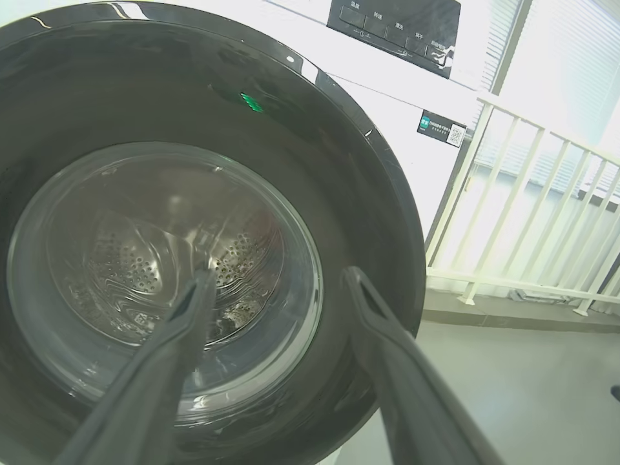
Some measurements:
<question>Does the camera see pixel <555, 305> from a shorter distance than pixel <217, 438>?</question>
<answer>No</answer>
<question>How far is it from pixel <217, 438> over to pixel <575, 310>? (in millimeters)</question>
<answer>2647 millimetres</answer>
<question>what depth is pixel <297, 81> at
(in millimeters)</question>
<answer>254 millimetres</answer>
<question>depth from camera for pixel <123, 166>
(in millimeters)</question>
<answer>285 millimetres</answer>
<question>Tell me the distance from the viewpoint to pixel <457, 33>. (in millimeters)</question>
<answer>369 millimetres</answer>
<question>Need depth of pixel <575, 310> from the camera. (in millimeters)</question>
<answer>2199 millimetres</answer>
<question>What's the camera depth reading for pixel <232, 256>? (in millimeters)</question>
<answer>368 millimetres</answer>
